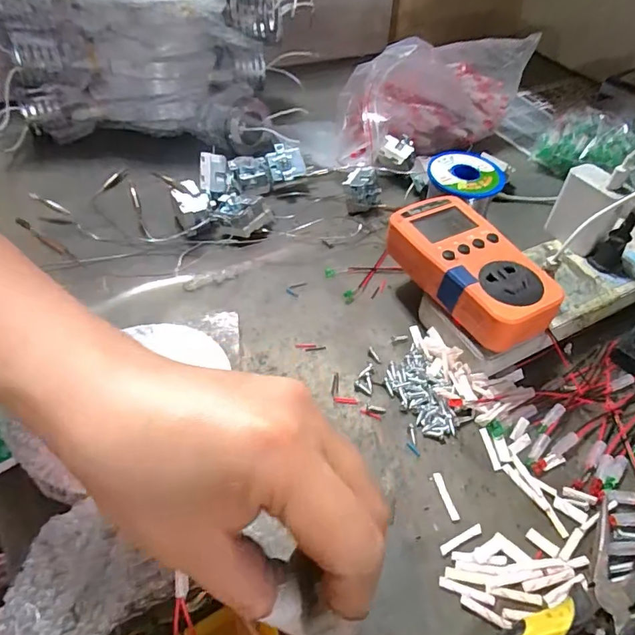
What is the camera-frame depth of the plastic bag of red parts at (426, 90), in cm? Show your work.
Edge pixels: (339, 103), (518, 91)
Real span across the line of sight ≈ 19.2 cm
Span in pixels = √((518 - 339)² + (103 - 91)²) = 179 px
Focal length ≈ 470 px
Distance from the camera = focal length · real span / span in pixels = 470 · 19.2 / 179 = 50.4 cm
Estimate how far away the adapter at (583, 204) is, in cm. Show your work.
Edge pixels: (609, 173), (553, 238)
Real span across the line of sight ≈ 6.9 cm
Span in pixels = √((609 - 553)² + (238 - 173)²) = 86 px
Distance from the camera = focal length · real span / span in pixels = 470 · 6.9 / 86 = 37.7 cm
